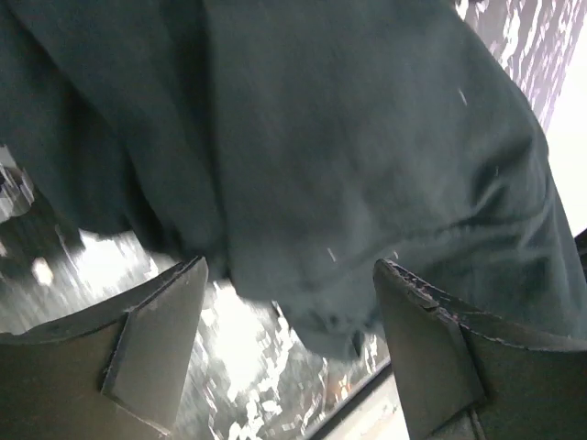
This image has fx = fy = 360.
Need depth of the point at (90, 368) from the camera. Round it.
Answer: Looks like 7 cm.
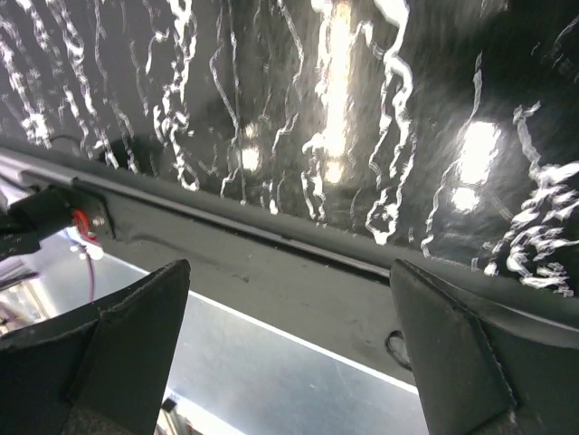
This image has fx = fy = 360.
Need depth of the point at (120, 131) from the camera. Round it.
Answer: Looks like 40 cm.
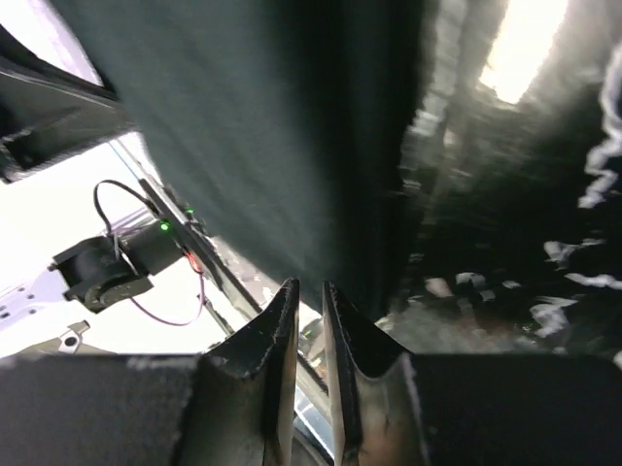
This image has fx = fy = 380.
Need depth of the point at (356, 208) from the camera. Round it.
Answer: Looks like 10 cm.
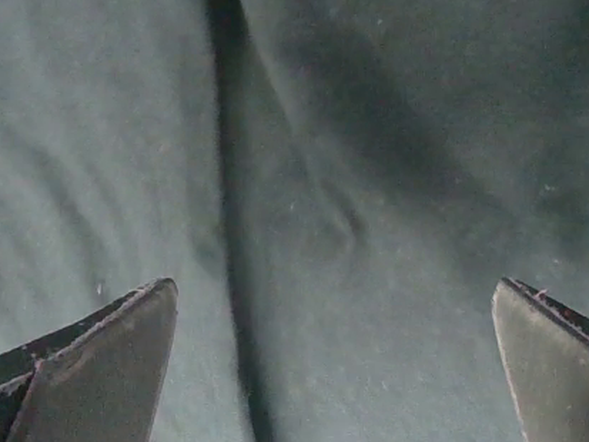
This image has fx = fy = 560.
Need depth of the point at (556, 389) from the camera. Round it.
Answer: Looks like 10 cm.
